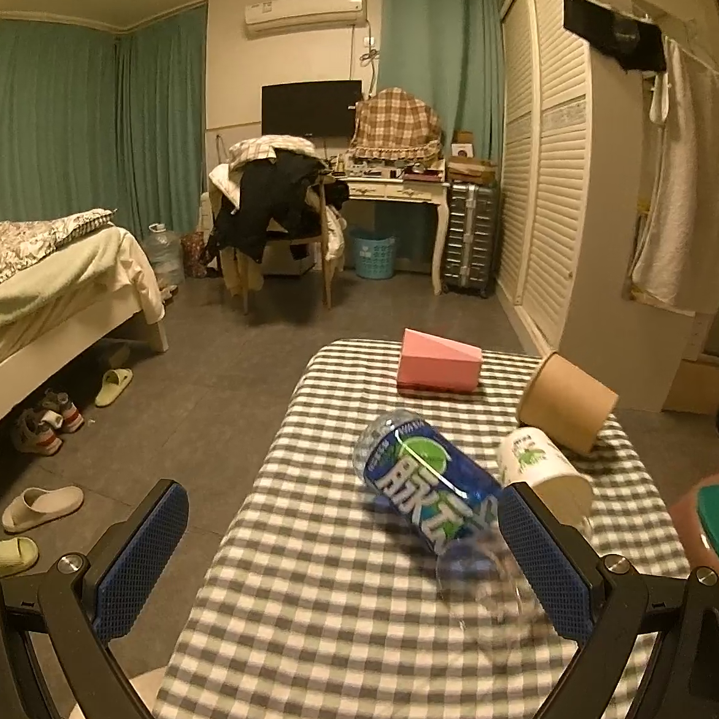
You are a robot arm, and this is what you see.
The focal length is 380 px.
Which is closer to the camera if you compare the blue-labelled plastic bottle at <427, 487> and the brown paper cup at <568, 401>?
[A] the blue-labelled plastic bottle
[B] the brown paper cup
A

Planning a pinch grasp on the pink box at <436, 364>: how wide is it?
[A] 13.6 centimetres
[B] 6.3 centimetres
B

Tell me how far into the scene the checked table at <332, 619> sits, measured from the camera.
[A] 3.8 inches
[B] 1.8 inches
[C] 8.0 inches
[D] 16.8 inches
C

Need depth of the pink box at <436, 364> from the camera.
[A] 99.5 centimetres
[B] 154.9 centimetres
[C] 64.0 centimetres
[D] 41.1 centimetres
D

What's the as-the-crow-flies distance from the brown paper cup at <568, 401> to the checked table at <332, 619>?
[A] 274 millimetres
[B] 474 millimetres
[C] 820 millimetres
A

